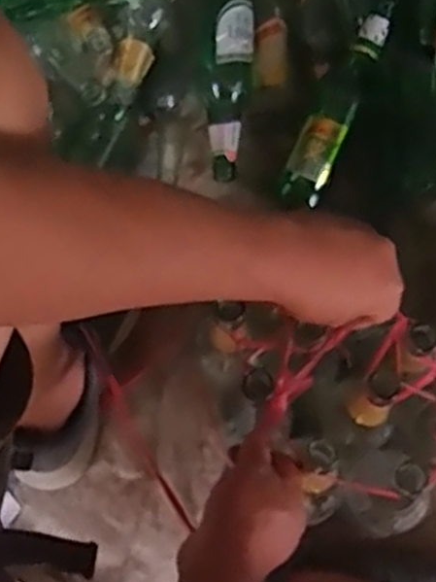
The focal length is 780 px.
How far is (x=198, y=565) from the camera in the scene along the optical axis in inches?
20.56

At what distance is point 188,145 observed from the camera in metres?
0.955

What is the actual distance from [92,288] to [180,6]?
0.634 metres

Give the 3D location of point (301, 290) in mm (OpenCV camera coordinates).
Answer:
(54, -1, 503)

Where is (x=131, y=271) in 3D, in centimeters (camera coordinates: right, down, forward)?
(-4.7, -1.1, 42.2)

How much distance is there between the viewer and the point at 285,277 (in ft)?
1.604

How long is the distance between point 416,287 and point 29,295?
1.915 ft

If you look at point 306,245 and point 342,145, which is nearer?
point 306,245

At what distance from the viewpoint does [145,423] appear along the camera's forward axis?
2.836 feet

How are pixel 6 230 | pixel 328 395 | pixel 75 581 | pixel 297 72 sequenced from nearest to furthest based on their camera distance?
pixel 6 230 < pixel 328 395 < pixel 75 581 < pixel 297 72

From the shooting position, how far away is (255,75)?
90.0 centimetres

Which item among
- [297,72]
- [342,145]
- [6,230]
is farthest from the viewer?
[297,72]

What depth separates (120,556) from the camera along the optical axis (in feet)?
2.688

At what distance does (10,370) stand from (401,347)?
0.304 meters

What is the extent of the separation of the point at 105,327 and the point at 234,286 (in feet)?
1.209

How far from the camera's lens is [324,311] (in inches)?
20.74

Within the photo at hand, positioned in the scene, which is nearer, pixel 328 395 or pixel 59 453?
pixel 328 395

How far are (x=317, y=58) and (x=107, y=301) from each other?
0.637m

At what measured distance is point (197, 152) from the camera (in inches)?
37.36

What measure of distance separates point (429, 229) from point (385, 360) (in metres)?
0.295

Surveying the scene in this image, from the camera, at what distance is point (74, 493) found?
84.1 centimetres

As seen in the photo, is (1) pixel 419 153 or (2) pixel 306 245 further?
(1) pixel 419 153

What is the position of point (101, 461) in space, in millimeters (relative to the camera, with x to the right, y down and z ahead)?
(-123, 178, 848)
